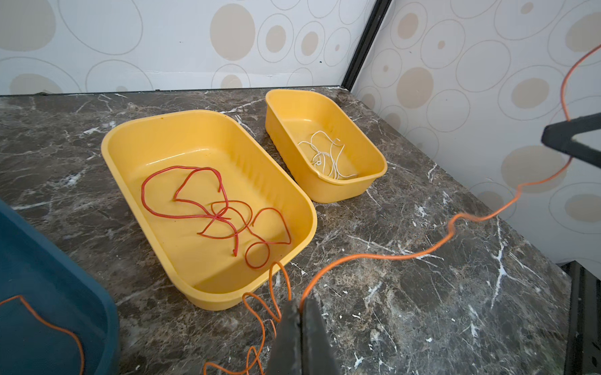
Input: depth from camera for the spot at (74,48)
[1] 57.0 centimetres [2] 89.8 centimetres [3] 36.1 centimetres
Output: [3]
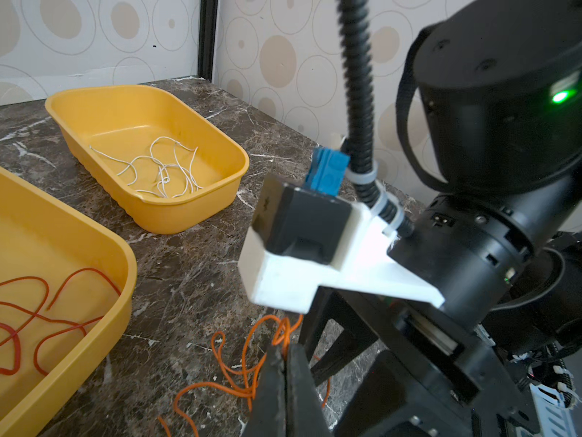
Input: depth from camera for the spot at (478,221)
[1] 12.7 centimetres [2] 24.4 centimetres
Output: [1]
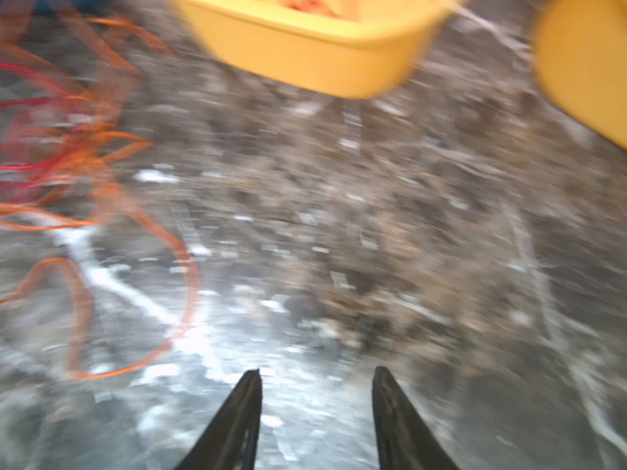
Input: depth from camera for the spot at (420,449)
[1] 3.6 centimetres [2] 6.1 centimetres
Output: [2]
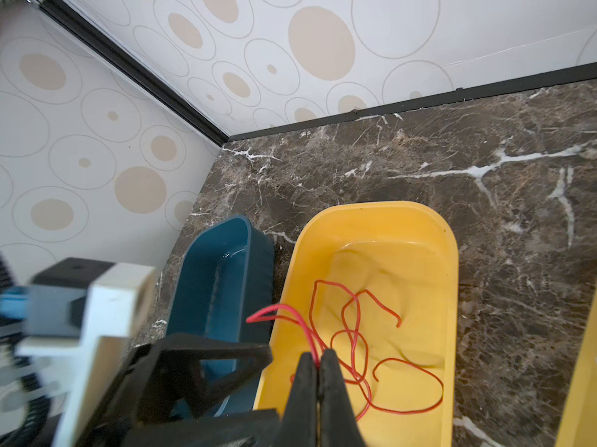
Input: depth from camera for the spot at (136,170)
[1] 62.3 centimetres [2] 13.1 centimetres [3] 28.5 centimetres
Output: [1]
